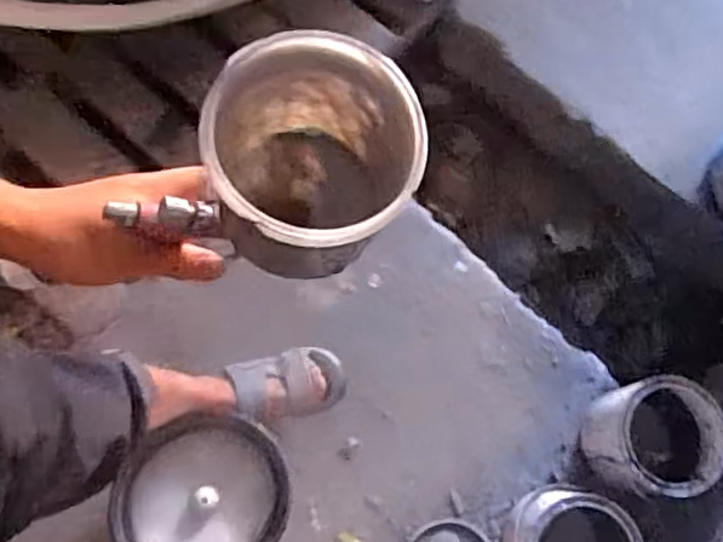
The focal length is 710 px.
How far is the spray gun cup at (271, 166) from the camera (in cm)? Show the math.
Edge pixels: (348, 36), (183, 238)
Real size ≈ 12.9 cm
Size in the image = √((348 − 183)² + (238 − 36)²) = 261 px
Distance = focal length × real size ÷ size in the image = 710 × 12.9 ÷ 261 = 35.1 cm
